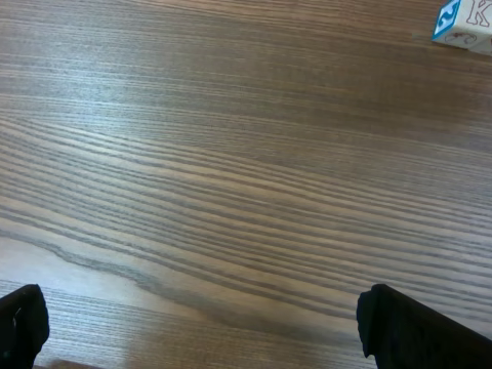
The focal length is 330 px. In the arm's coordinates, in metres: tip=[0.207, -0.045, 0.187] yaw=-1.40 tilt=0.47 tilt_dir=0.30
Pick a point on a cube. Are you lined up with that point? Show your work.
Cube: at (467, 19)
Where the gripper would land: (221, 226)
Offset right in the picture: about 0.186 m
Offset up in the picture: about 0.163 m
Picture right, in the arm's axes = (cos(yaw), sin(yaw)) = (cos(-1.40), sin(-1.40)) = (0.170, -0.985)
Picture up, in the arm's axes = (-sin(yaw), cos(yaw)) = (0.985, 0.170)
Move = offset right * picture right + offset up * picture up = 0.186 * (0.170, -0.985) + 0.163 * (0.985, 0.170) = (0.192, -0.155) m
Target = tip + move = (0.207, -0.045) + (0.192, -0.155) = (0.399, -0.200) m
Distance to move = sqrt(0.192^2 + (-0.155)^2) = 0.247 m
Lined up (within 0.02 m)? 0.247 >= 0.02, so no
